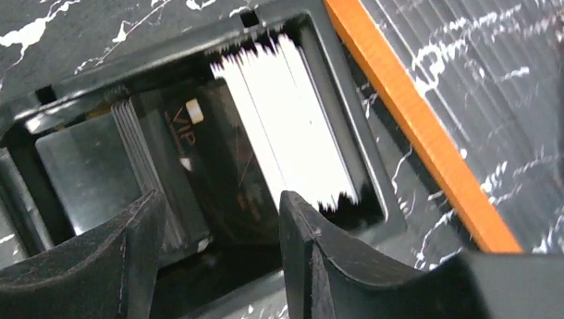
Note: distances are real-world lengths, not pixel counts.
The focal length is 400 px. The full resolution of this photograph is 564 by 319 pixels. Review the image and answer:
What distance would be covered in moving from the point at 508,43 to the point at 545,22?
3.3cm

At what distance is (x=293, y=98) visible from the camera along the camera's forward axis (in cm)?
18.8

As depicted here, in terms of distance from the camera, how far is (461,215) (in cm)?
27.4

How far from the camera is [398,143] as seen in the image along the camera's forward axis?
0.913 feet

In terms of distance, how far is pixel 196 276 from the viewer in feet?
0.65

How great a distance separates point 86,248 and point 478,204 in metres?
0.25

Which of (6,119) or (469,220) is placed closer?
(6,119)

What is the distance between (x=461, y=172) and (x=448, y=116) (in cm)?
4.3

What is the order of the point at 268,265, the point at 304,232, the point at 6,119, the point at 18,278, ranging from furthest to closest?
the point at 268,265 > the point at 6,119 > the point at 304,232 > the point at 18,278

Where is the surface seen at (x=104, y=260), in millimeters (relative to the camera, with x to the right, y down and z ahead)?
(-36, 21, 79)

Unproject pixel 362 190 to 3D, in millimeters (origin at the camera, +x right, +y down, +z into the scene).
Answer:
(37, 14, 194)

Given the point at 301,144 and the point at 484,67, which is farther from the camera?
the point at 484,67

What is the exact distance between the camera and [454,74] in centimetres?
28.4

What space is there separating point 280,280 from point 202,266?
0.159ft

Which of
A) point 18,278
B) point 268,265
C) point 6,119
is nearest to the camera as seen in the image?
point 18,278

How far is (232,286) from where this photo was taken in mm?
180

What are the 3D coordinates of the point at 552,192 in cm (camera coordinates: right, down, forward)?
(19.4, 2.4, 30.9)

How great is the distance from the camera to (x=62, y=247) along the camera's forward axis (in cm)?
8.6

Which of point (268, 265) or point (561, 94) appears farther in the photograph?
point (561, 94)

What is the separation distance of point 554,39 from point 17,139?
347 mm

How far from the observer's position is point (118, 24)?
22.6cm

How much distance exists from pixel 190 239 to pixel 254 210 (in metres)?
0.05

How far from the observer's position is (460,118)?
0.29 meters
